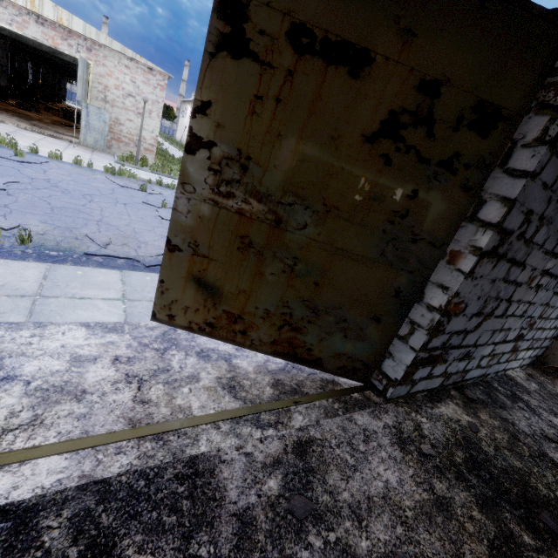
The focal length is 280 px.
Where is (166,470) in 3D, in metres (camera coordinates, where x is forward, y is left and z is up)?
(1.93, 0.78, -1.32)

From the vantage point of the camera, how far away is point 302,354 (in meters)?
3.42

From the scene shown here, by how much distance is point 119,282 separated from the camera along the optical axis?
4.55 metres

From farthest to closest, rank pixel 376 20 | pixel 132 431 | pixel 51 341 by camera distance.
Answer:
pixel 51 341 → pixel 376 20 → pixel 132 431

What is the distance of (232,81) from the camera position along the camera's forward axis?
2.40m

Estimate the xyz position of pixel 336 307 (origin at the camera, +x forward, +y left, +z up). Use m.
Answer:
(3.17, -0.66, -0.32)

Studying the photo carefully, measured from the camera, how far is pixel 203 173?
2680 mm

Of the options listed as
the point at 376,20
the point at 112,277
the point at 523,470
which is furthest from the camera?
the point at 112,277

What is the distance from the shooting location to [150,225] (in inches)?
295

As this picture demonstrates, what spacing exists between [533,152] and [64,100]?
67.2m

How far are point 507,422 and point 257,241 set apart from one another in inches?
170

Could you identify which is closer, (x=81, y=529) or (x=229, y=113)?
(x=81, y=529)

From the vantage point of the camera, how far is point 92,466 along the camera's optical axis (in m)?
1.81

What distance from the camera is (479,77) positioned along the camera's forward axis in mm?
2355

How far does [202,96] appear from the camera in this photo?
8.04 feet

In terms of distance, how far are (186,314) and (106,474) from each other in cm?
168

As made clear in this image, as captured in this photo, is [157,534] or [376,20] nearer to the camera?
[157,534]

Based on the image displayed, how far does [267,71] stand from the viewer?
2.37 m

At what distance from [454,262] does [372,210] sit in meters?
0.99

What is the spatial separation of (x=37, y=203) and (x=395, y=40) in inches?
298

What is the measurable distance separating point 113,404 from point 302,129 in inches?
113

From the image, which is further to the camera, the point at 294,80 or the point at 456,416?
the point at 456,416

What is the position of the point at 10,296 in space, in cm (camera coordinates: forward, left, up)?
(346, 333, -22)
